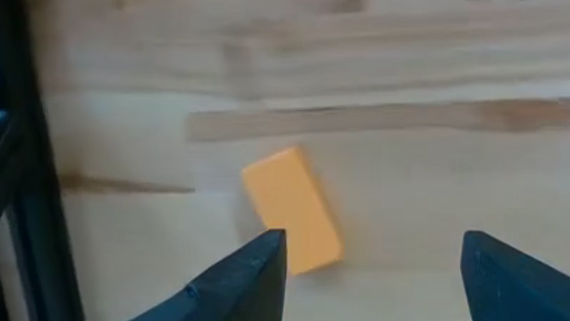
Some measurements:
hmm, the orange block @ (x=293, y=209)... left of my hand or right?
left
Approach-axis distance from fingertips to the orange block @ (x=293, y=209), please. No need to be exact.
around 12cm
